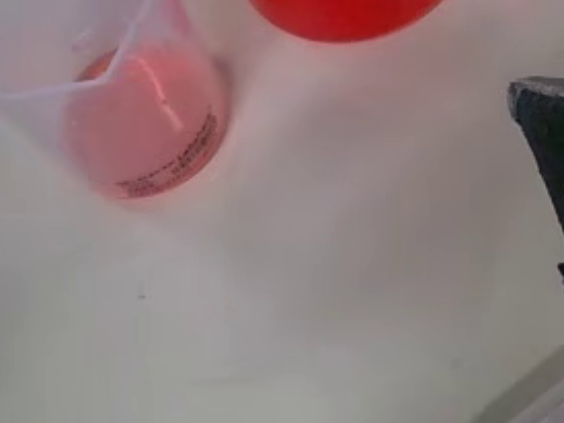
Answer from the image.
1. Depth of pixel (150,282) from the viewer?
24.8cm
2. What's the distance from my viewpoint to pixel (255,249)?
24.6cm
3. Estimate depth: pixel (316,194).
24.9cm
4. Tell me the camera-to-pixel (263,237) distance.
24.7cm
